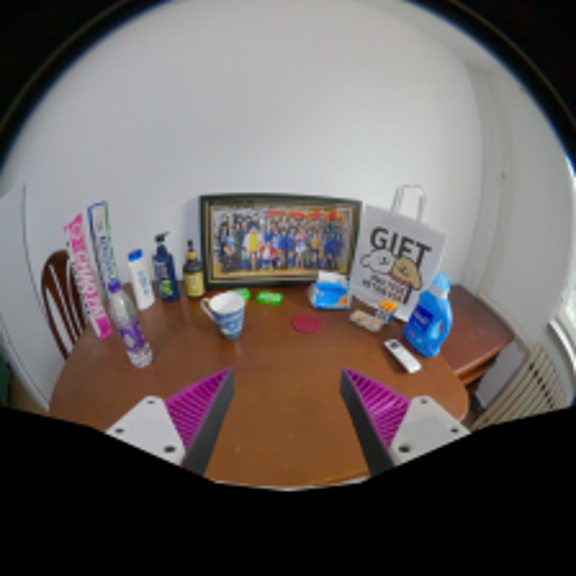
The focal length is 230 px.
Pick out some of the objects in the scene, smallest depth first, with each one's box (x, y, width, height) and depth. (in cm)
clear plastic water bottle: [108, 278, 44, 90], 38.0 cm
blue detergent bottle: [404, 273, 49, 84], 54.2 cm
blue and white mug: [201, 293, 46, 46], 59.0 cm
white remote control: [383, 339, 39, 34], 59.2 cm
white bottle: [129, 249, 25, 60], 62.2 cm
dark blue pump bottle: [152, 231, 28, 70], 64.4 cm
white gift bag: [350, 185, 95, 136], 66.8 cm
red round coaster: [293, 314, 28, 20], 68.5 cm
brown glass bottle: [183, 239, 23, 59], 70.8 cm
blue tissue pack: [309, 273, 43, 36], 74.5 cm
framed group photo: [201, 193, 162, 95], 78.9 cm

